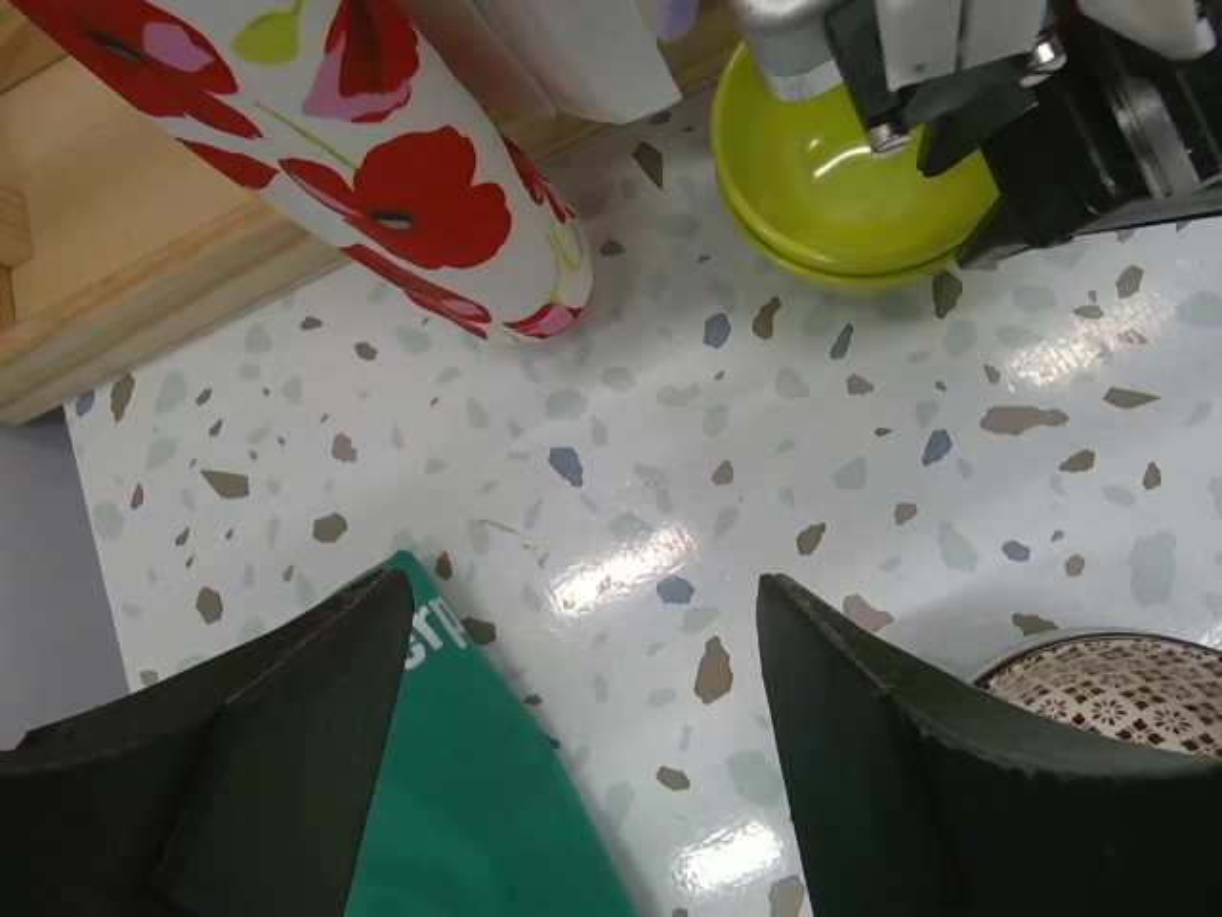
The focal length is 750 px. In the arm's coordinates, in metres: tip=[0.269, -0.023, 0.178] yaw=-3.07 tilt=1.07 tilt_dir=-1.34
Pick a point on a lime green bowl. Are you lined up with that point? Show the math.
Lime green bowl: at (842, 211)
Where the gripper would land if it went straight down: (709, 603)
Offset right in the picture ≈ 0.060 m
Offset up in the picture ≈ 0.157 m
Picture right, in the arm's axes = (cos(yaw), sin(yaw)) = (cos(-3.07), sin(-3.07)) = (-0.997, -0.072)
Picture up, in the arm's axes = (-sin(yaw), cos(yaw)) = (0.072, -0.997)
Move = offset right · picture right + offset up · picture up = 0.060 · (-0.997, -0.072) + 0.157 · (0.072, -0.997) = (-0.049, -0.161) m
New position = tip + move = (0.269, -0.023) + (-0.049, -0.161) = (0.220, -0.184) m
Distance to move = √((-0.049)² + (-0.161)²) = 0.168 m
Lined up (within 0.02 m)? 0.168 ≥ 0.02, so no
